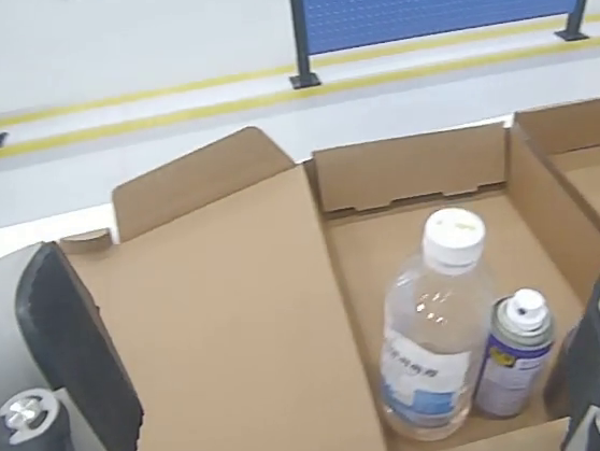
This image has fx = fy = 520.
Is the bottle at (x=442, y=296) less than 0.09 m wide?
yes
the move from the bottle at (x=442, y=296) to the spray can at (x=523, y=323) in camera left/right, up/down, forward/back? [m] Roughly is fine.
right by 0.06; down by 0.02; forward by 0.03
